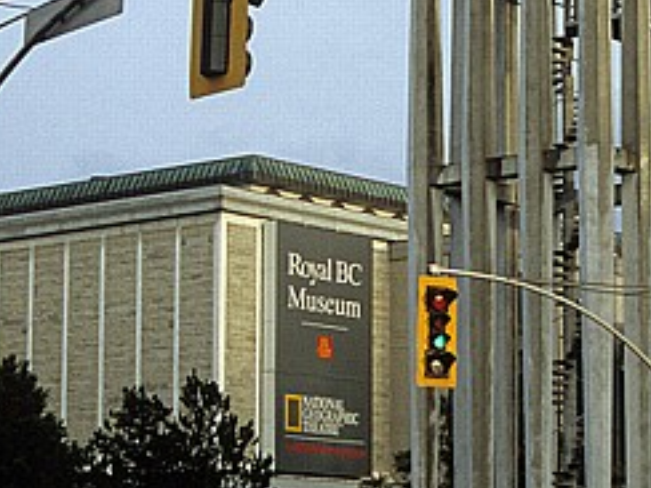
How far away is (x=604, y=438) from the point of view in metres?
59.8

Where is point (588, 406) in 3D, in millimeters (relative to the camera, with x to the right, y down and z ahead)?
(6516, 4028, 59959)

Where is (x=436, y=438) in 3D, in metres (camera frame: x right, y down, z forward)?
(2.90, 5.09, 63.43)

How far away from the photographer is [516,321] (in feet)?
210

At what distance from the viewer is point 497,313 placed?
62.5m

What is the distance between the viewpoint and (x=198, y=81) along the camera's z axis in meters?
19.0

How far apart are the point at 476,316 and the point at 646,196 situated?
18.2 ft

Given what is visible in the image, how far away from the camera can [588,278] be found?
2345 inches

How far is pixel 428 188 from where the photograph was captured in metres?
64.0

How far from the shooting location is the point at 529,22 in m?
61.3

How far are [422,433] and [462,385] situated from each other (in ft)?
5.67

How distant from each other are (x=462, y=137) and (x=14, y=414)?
59.4ft

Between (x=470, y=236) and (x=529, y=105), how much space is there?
371 centimetres

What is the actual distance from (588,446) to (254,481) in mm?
13789

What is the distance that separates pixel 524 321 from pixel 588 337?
2089 mm

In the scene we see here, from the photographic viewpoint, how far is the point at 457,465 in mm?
62922

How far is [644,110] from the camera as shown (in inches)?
2407

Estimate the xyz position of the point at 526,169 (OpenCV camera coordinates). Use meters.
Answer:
(5.15, -1.91, 61.53)
